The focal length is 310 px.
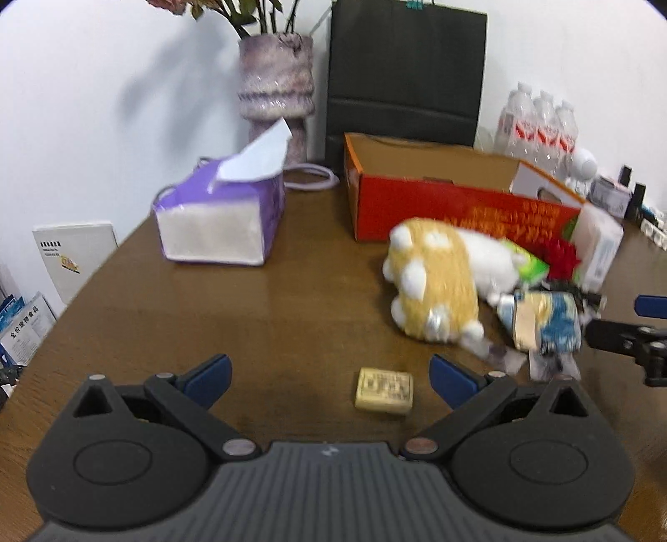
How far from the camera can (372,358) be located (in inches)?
7.69

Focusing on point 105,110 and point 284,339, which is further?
point 105,110

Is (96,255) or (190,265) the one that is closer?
(190,265)

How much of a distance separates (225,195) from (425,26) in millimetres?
429

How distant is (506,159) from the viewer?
460mm

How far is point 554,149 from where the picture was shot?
0.496 meters

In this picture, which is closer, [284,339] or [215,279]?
[284,339]

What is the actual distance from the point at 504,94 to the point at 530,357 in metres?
0.580

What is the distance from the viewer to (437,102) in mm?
426

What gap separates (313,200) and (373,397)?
0.974 ft

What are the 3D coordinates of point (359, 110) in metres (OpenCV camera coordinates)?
(0.044, -0.268, 0.441)

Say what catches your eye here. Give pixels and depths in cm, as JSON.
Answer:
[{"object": "yellow-and-white plush toy", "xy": [438, 274], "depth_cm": 18.0}, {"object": "vase", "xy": [277, 91], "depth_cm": 41.2}, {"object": "small beige block", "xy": [384, 391], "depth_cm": 16.1}, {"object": "blue-and-white packet", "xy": [546, 321], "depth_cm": 19.1}, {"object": "red open cardboard box", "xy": [458, 208], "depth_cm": 28.6}, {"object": "purple tissue pack", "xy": [220, 220], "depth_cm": 24.3}]

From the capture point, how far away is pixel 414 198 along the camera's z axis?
0.281 meters

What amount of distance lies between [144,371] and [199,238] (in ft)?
0.414

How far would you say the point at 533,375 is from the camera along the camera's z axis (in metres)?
0.175

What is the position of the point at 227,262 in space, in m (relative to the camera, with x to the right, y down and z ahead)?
(-0.093, -0.016, 0.268)

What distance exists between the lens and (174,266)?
10.61 inches

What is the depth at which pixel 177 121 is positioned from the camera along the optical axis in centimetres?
54.4
